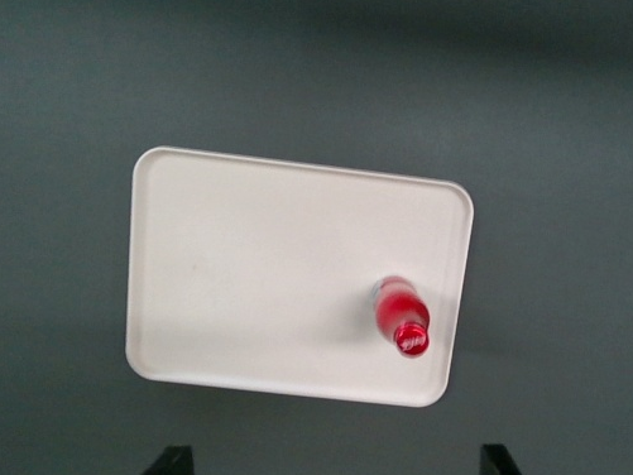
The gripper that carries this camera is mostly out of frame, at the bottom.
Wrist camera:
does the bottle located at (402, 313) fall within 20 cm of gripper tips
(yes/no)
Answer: no
